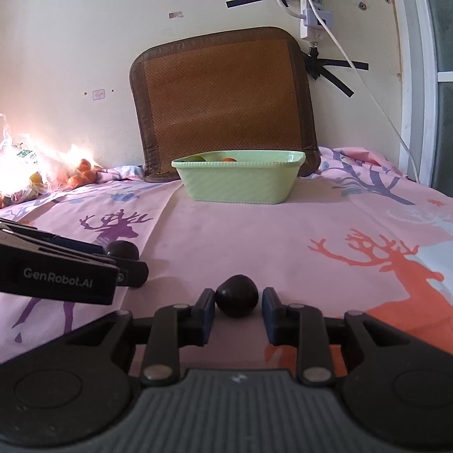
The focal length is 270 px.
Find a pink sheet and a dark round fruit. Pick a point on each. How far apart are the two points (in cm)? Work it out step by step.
Pink sheet: pixel (358, 236), depth ≈ 23.6 cm
Dark round fruit: pixel (236, 295), depth ≈ 13.8 cm
Difference in the image plane ≈ 11.9 cm
Depth difference = 23.6 − 13.8 = 9.8 cm
Total distance = √(difference in the image plane² + depth difference²) = √(11.9² + 9.8²) = 15.4 cm
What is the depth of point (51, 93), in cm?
50.2
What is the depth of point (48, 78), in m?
0.483
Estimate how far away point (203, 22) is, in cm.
46.3
